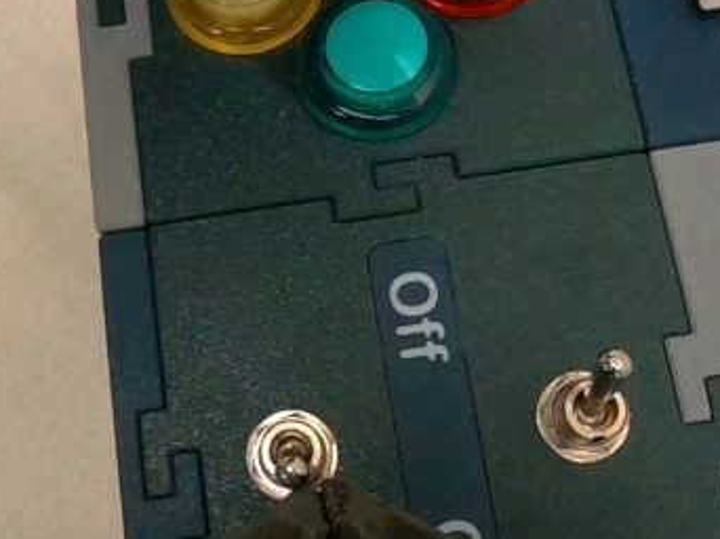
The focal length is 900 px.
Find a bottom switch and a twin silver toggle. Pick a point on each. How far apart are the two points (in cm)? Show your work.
Bottom switch: at (293, 455), depth ≈ 16.7 cm
Twin silver toggle: at (588, 413), depth ≈ 16.0 cm
Offset in the image plane ≈ 5.3 cm
Depth offset = 16.7 − 16.0 = 0.7 cm
Total distance = √(offset in the image plane² + depth offset²) = √(5.3² + 0.7²) = 5.3 cm
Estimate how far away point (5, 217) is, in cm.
28.0
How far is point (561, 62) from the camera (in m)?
0.181
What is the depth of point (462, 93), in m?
0.181
